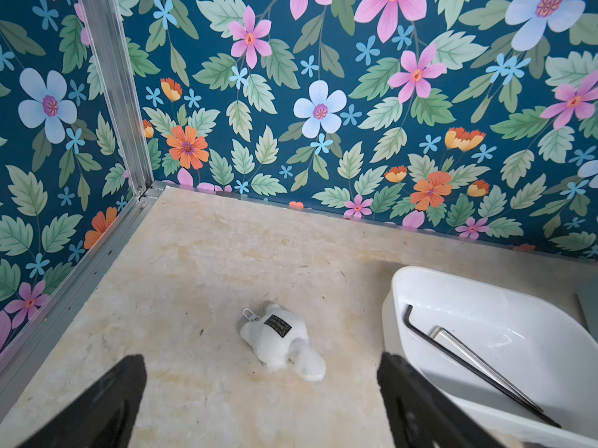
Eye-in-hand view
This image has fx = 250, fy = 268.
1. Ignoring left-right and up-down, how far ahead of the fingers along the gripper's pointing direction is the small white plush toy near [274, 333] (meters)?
0.143 meters
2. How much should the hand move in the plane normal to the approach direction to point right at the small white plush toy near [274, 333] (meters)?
right by 0.006 meters and down by 0.148 meters
